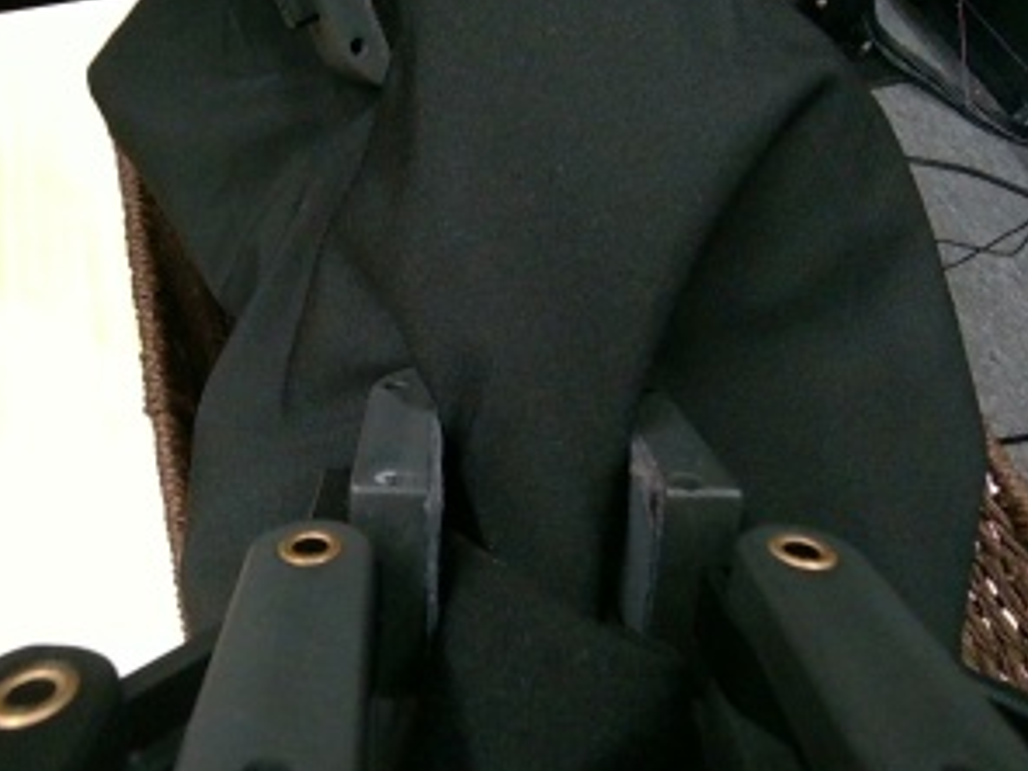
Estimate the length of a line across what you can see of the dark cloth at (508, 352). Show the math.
Real size ≈ 12.9 cm
Opposite edges: (203, 408), (938, 275)
Apparent size = √((938 − 203)² + (408 − 275)²) = 747 px
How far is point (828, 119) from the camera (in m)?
0.10
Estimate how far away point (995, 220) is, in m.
1.29
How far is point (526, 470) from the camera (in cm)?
8.6
